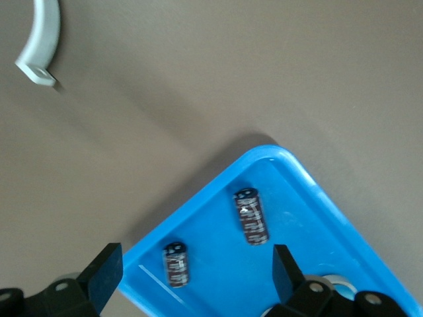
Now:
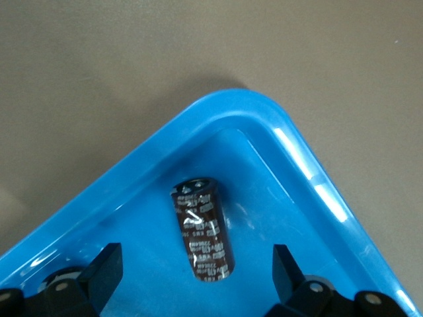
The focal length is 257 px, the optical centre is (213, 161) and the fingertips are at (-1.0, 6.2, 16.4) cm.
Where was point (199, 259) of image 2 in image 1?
[250, 233]
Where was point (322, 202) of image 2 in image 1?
[320, 203]
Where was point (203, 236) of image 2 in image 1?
[252, 220]
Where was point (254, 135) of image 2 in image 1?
[277, 165]
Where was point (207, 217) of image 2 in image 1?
[254, 210]
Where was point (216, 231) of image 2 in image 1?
[259, 217]
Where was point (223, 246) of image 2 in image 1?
[263, 225]
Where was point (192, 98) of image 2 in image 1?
[242, 150]
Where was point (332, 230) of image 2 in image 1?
[333, 224]
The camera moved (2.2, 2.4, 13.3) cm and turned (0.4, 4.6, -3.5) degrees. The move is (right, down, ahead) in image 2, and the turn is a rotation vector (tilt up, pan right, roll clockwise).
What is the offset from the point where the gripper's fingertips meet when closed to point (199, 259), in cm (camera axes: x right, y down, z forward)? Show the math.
In image 1: (250, 233)
Lens distortion: small
With the camera's turn undone = (250, 233) rotated by (-0.4, -4.6, 3.5) degrees = (225, 236)
Parallax in x = 225 − 199 = 26 px
Pixels from centre = 225 − 213 = 12 px
Depth = (focal length × move right − pixels from centre × move ahead) / parallax = (257 × 2.2 − 12 × 13.3) / 26 = (565.4 − 159.6) / 26 = 405.8 / 26 = 15.6 cm
Right of the camera = (x − centre x) × depth / focal length = (199 − 213) × 15.6 / 257 = -0.8 cm
Down from the camera = (y − centre y) × depth / focal length = (259 − 161) × 15.6 / 257 = 5.9 cm
From the fingertips = (right, down, depth) − fingertips = (-0.8, 5.9, 15.6) − (-1.0, 6.2, 16.4) = (0.2, -0.3, -0.8) cm
Between the fingers? yes
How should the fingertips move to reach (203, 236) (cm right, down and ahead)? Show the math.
In image 1: (252, 220)
Lens distortion: small
With the camera's turn undone = (252, 220) rotated by (-0.4, -4.6, 3.5) degrees = (227, 223)
Parallax in x = 227 − 203 = 24 px
Pixels from centre = 227 − 213 = 14 px
Depth = (focal length × move right − pixels from centre × move ahead) / parallax = (257 × 2.2 − 14 × 13.3) / 24 = (565.4 − 186.2) / 24 = 379.2 / 24 = 15.8 cm
Right of the camera = (x − centre x) × depth / focal length = (203 − 213) × 15.8 / 257 = -0.6 cm
Down from the camera = (y − centre y) × depth / focal length = (236 − 161) × 15.8 / 257 = 4.6 cm
From the fingertips = (right, down, depth) − fingertips = (-0.6, 4.6, 15.8) − (-1.0, 6.2, 16.4) = (0.4, -1.6, -0.6) cm
Between the fingers? maybe
